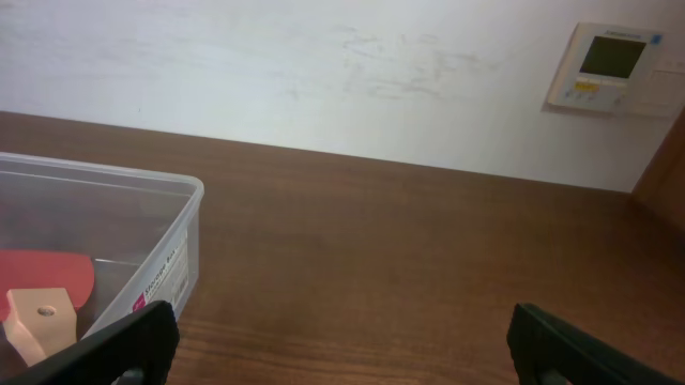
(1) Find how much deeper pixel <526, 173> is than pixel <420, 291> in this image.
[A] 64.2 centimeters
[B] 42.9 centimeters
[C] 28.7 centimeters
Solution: C
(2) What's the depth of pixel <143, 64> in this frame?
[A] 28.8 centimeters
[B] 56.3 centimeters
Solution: B
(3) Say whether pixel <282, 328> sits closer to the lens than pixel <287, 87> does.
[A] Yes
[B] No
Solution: A
